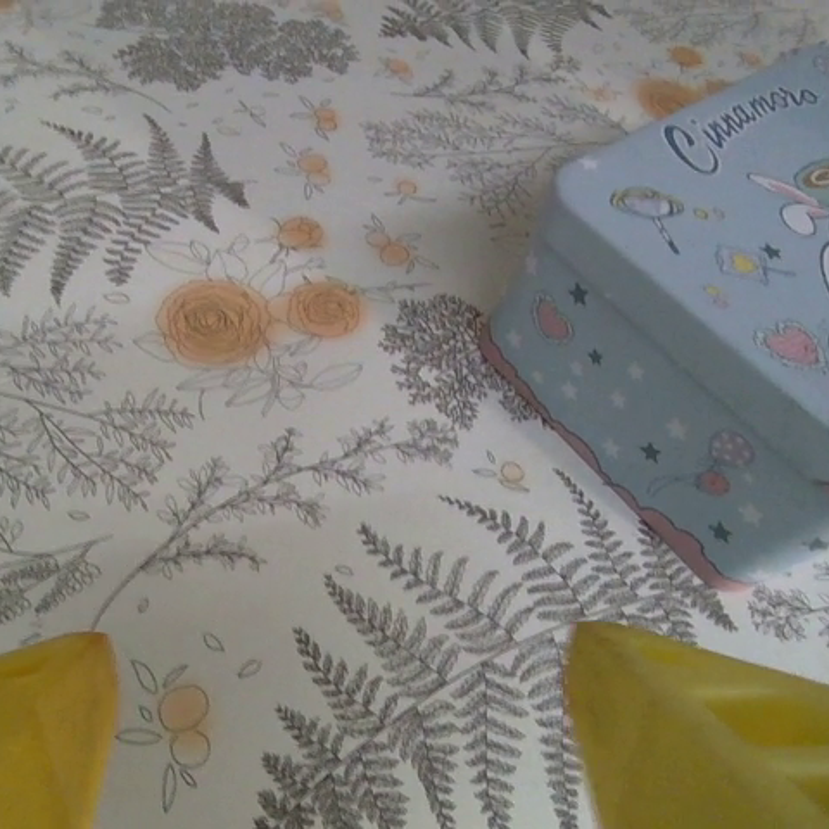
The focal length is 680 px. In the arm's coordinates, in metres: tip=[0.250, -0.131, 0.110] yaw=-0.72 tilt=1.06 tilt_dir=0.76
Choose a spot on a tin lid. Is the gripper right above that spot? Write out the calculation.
Tin lid: pixel (722, 223)
Going straight down, the gripper lands at: (283, 759)
Gap right in the image ~ 0.117 m
Gap up in the image ~ 0.128 m
Image right, in the arm's axes = (cos(yaw), sin(yaw)) = (cos(-0.72), sin(-0.72)) = (0.752, -0.659)
Image up, in the arm's axes = (-sin(yaw), cos(yaw)) = (0.659, 0.752)
Move = gap right * image right + gap up * image up = 0.117 * (0.752, -0.659) + 0.128 * (0.659, 0.752) = (0.172, 0.019) m
Goal = tip + move = (0.250, -0.131) + (0.172, 0.019) = (0.422, -0.112) m
Distance to move = sqrt(0.172**2 + 0.019**2) = 0.173 m
Lined up (within 0.02 m)? 0.173 >= 0.02, so no
